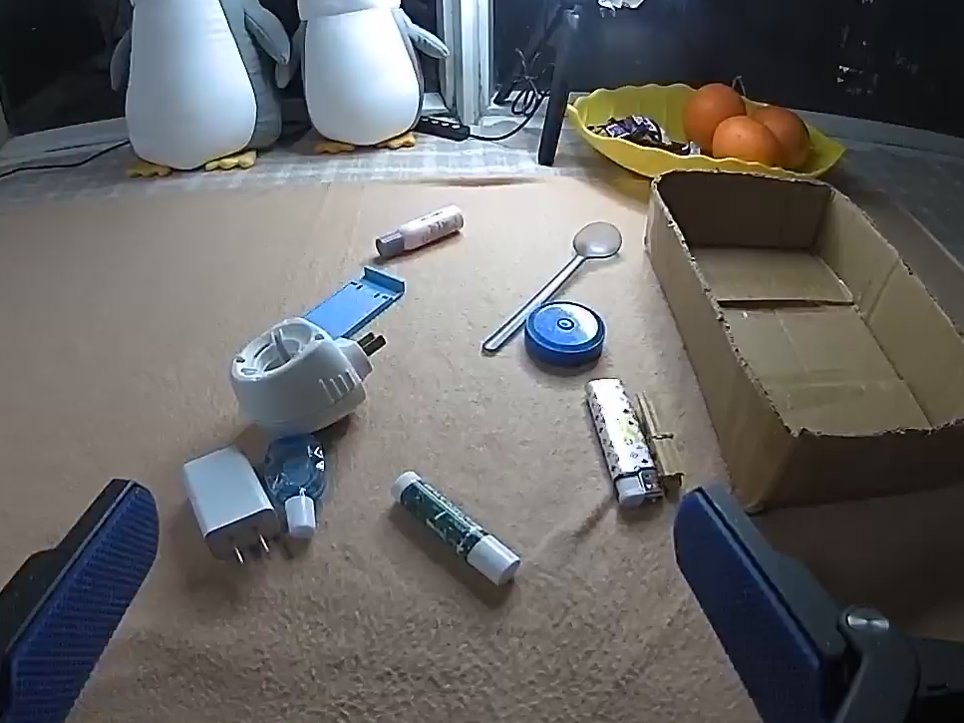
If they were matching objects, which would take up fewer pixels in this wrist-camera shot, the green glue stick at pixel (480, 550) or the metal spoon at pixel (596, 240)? the metal spoon
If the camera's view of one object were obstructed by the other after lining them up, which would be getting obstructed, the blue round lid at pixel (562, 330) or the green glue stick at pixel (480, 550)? the blue round lid
